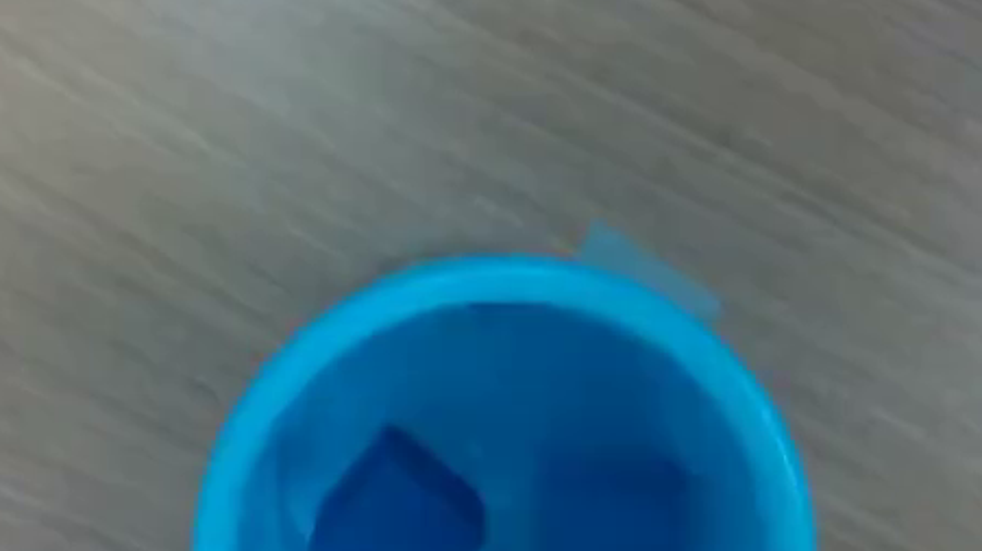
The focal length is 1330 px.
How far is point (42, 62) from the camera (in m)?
0.275
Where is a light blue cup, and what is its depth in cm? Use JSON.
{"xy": [506, 495], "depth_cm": 28.5}
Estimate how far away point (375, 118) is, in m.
0.276
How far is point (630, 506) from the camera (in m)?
0.274
